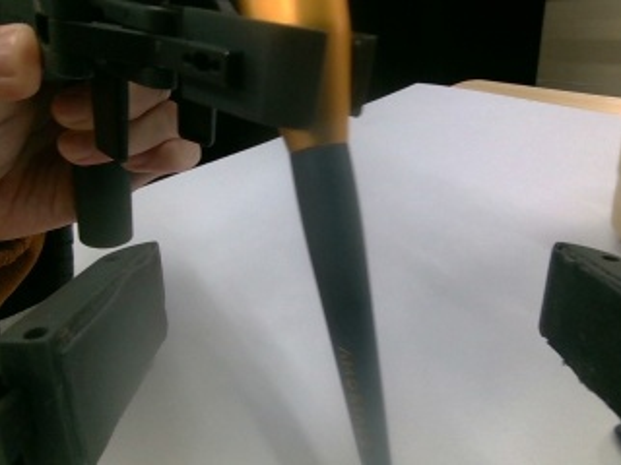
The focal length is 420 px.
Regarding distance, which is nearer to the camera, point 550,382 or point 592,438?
point 592,438

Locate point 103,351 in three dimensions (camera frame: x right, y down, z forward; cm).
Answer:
(-3.4, 1.9, 6.9)

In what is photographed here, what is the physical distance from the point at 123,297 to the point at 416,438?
0.494 ft

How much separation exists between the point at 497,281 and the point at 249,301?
15.5 cm

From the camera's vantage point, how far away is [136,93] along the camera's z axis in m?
0.158

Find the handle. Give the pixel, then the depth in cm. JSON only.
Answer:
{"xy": [338, 291], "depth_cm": 11.6}

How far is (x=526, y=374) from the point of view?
0.191 m

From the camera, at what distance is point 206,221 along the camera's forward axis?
394mm

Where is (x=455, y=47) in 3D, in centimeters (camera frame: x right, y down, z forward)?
(38.3, -49.1, 110.6)

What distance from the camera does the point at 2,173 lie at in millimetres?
184

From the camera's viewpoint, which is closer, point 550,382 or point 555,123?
point 550,382

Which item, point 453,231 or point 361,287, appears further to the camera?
point 453,231

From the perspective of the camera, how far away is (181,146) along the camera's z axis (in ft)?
0.629

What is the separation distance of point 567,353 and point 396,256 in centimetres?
20.2

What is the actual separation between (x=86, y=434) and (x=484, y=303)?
0.703ft

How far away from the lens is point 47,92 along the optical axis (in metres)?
0.172

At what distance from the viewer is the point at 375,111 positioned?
555 millimetres

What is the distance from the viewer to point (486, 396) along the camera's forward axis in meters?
0.187
